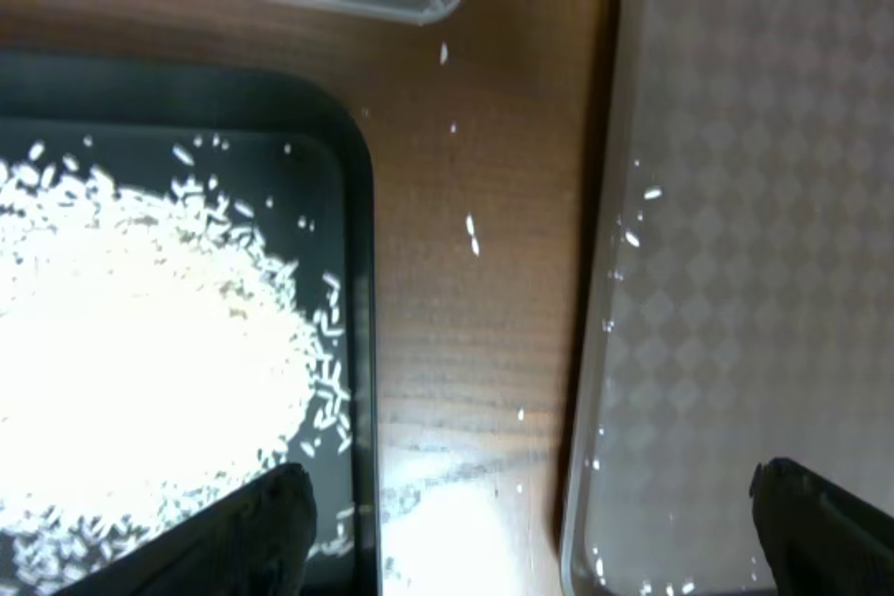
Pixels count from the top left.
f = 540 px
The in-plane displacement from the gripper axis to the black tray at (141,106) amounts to 11.6 centimeters left and 5.4 centimeters up.
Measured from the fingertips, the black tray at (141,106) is 16.1 centimeters away.
